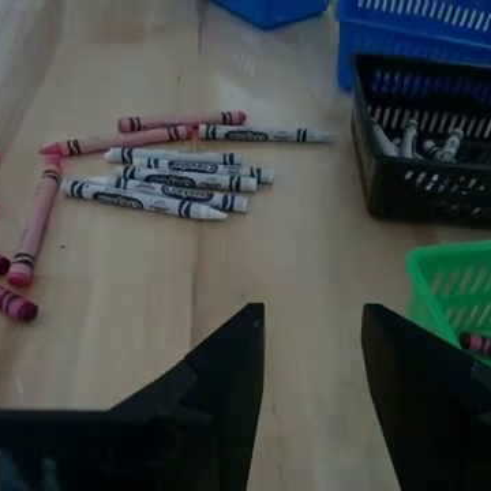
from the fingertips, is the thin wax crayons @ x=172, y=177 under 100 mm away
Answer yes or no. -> no
